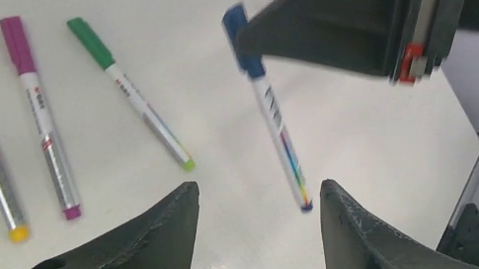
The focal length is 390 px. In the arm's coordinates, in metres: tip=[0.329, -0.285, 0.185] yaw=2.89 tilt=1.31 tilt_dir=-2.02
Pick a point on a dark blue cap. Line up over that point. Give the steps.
Dark blue cap: at (234, 19)
Spot straight below the gripper: (124, 235)
Offset right in the image: about -0.001 m
Offset up in the image: about 0.098 m
Image right, in the arm's axes = (cos(yaw), sin(yaw)) = (cos(2.89), sin(2.89)) = (-0.969, 0.249)
Image up, in the arm's axes = (-sin(yaw), cos(yaw)) = (-0.249, -0.969)
Move = offset right * image right + offset up * image up = -0.001 * (-0.969, 0.249) + 0.098 * (-0.249, -0.969) = (-0.023, -0.095) m
Target = tip + move = (0.329, -0.285) + (-0.023, -0.095) = (0.306, -0.380) m
Length of the move = sqrt((-0.023)^2 + (-0.095)^2) = 0.098 m
Lined up before the move (within 0.02 m)? 0.098 >= 0.02, so no
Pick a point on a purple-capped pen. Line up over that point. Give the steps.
Purple-capped pen: at (15, 39)
Spot straight below the gripper: (124, 235)
Offset right in the image: about -0.095 m
Offset up in the image: about 0.115 m
Image right, in the arm's axes = (cos(yaw), sin(yaw)) = (cos(2.89), sin(2.89)) = (-0.969, 0.249)
Image up, in the arm's axes = (-sin(yaw), cos(yaw)) = (-0.249, -0.969)
Move = offset right * image right + offset up * image up = -0.095 * (-0.969, 0.249) + 0.115 * (-0.249, -0.969) = (0.063, -0.135) m
Target = tip + move = (0.329, -0.285) + (0.063, -0.135) = (0.392, -0.420) m
Length of the move = sqrt(0.063^2 + (-0.135)^2) = 0.149 m
Lined up before the move (within 0.02 m)? 0.149 >= 0.02, so no
